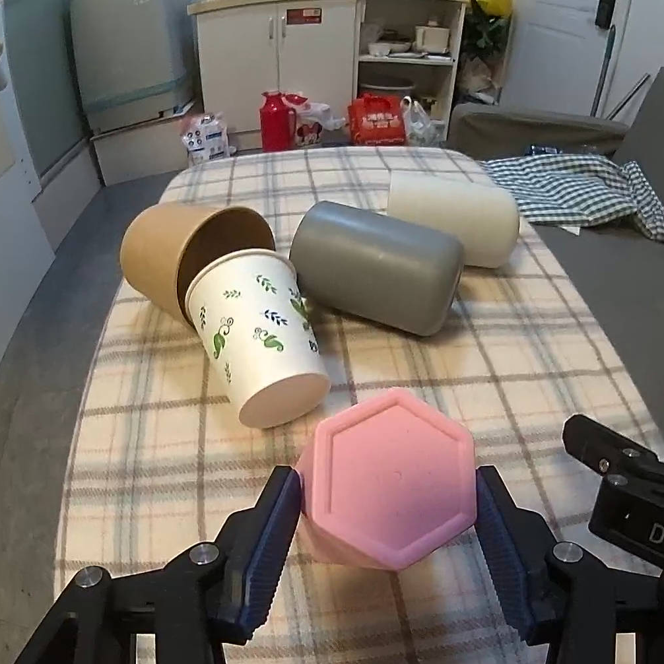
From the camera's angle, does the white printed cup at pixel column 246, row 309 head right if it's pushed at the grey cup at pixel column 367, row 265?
yes
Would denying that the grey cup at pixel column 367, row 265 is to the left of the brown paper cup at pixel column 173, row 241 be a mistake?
no
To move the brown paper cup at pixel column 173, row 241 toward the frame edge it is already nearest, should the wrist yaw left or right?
right
